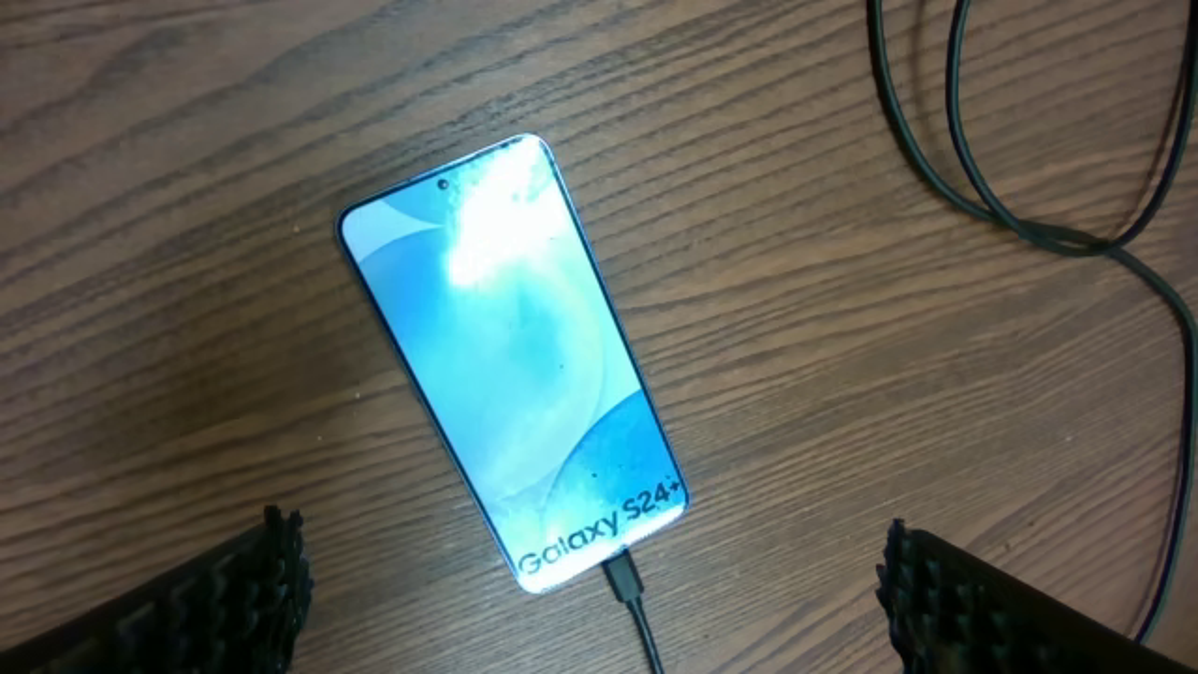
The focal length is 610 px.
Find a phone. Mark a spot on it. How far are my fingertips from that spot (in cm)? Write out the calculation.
Where the fingertips would meet: at (594, 553), depth ≈ 9.5 cm
Phone: at (468, 249), depth ≈ 20.3 cm
Forward = object depth − fingertip depth = 20.3 − 9.5 = 10.8 cm
Right of the fingertips ≈ -4.3 cm
Down from the fingertips ≈ -6.3 cm
Total distance = √(forward² + right² + down²) = √(10.8² + (-4.3)² + (-6.3)²) = 13.2 cm
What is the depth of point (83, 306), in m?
0.182
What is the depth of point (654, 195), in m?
0.226
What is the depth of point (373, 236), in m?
0.194
